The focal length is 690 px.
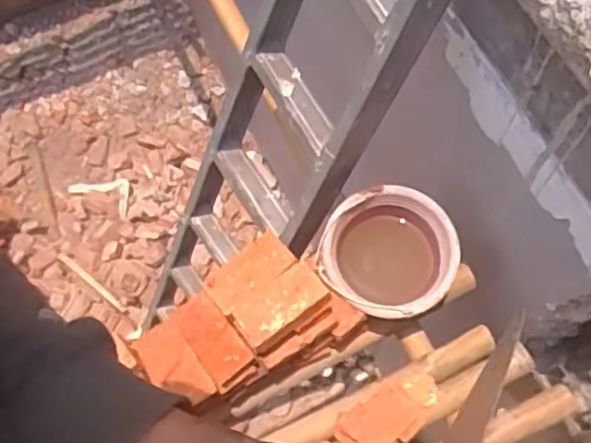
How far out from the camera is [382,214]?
1347 millimetres

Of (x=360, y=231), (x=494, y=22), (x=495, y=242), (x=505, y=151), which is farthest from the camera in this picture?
(x=360, y=231)

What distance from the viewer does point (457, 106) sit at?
3.871ft

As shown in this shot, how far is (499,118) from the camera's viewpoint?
1.098m

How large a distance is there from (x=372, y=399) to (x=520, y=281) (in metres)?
0.344

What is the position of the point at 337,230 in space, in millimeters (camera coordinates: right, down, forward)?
(78, 16, 1273)

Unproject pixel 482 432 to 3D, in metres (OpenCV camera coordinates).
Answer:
(0.345, 0.390, 1.273)

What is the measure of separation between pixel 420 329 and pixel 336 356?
0.180m

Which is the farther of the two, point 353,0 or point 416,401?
point 416,401

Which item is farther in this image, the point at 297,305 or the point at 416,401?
the point at 416,401

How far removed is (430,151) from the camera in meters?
1.290

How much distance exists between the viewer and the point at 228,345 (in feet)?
3.876

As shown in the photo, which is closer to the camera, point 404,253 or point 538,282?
point 538,282

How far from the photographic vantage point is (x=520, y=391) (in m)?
1.416

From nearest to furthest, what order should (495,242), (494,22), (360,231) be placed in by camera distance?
(494,22)
(495,242)
(360,231)

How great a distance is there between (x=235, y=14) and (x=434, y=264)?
698 millimetres

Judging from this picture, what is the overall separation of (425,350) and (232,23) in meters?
0.813

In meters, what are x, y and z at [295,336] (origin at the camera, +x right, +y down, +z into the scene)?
(0.001, 0.195, 1.169)

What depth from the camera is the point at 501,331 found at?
1.303 m

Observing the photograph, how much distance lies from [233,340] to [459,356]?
1.454 feet

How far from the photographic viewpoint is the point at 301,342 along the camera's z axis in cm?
119.6

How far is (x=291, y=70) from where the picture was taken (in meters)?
1.295

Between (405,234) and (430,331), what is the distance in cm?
20.4
